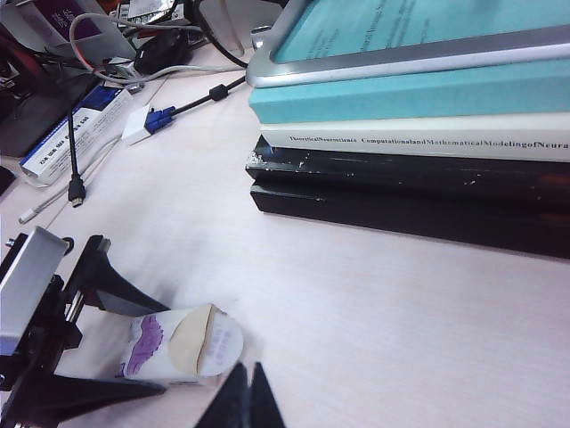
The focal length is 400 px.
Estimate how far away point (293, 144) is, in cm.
32.7
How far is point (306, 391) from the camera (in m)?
0.259
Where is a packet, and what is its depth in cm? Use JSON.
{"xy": [179, 342], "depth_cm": 28.6}
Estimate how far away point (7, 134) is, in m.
0.760
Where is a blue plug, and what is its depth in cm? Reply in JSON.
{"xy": [156, 119], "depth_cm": 55.1}
